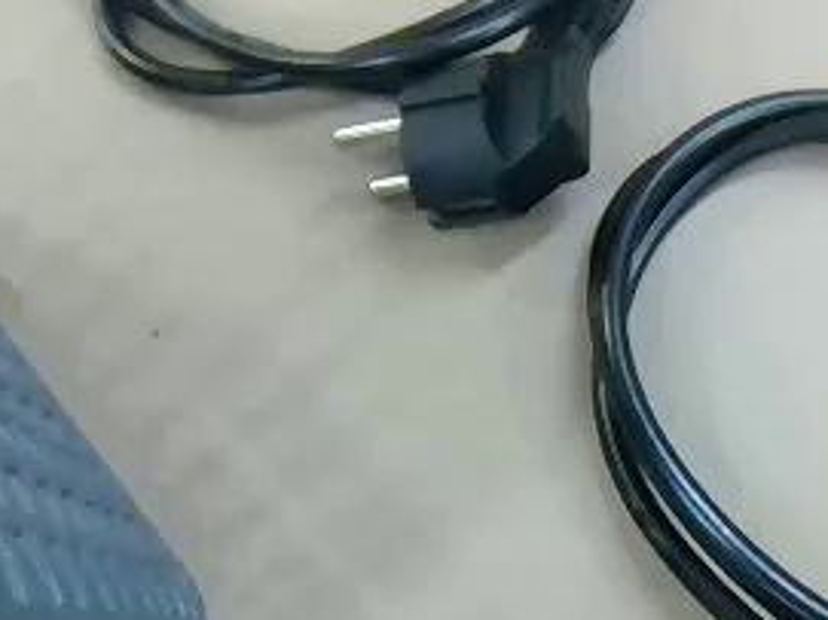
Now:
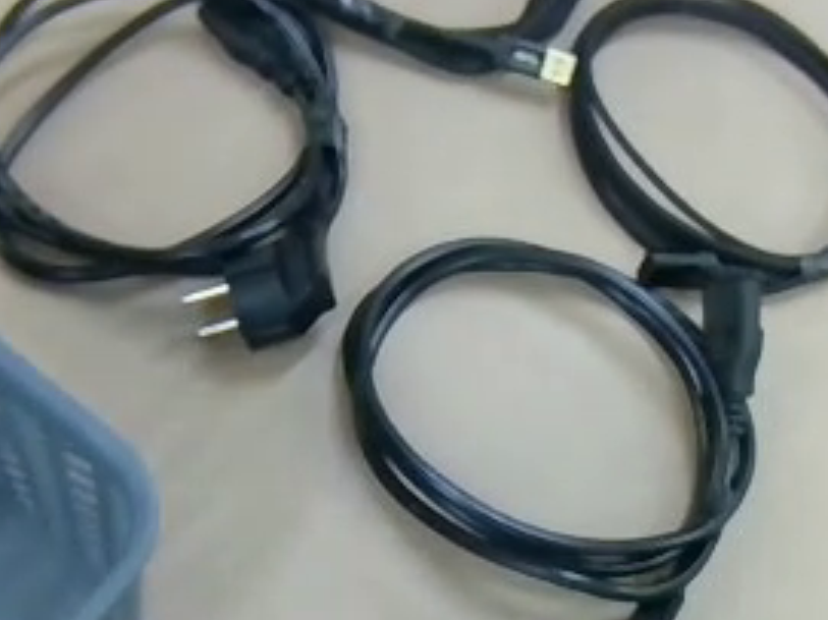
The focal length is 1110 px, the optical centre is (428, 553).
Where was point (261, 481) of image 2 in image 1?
[431, 440]
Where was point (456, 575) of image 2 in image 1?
out of view
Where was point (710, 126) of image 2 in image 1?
out of view
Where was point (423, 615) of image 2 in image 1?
out of view
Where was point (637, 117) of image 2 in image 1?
out of view
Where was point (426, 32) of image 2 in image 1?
out of view
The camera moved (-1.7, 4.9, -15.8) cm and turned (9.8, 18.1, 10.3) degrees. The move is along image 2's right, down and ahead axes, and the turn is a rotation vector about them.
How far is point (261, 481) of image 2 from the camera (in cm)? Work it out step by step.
Same point in image 1: (431, 440)
Lens distortion: small
Corrected for the turn = (431, 440) rotated by (-9.8, -18.1, -10.3) degrees = (66, 664)
Parallax in x = 66 - 261 = -195 px
Pixels from centre = 66 - 428 = -362 px
Depth = (focal length * move right - pixels from centre * move ahead) / parallax = (1110 * (-1.7) - (-362) * (-15.8)) / (-195) = (-1887 - 5719.6) / (-195) = -7606.6 / (-195) = 39.0 cm
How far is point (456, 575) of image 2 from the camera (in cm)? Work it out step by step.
Same point in image 1: out of view, so can't triangulate
Estimated depth: about 39.6 cm
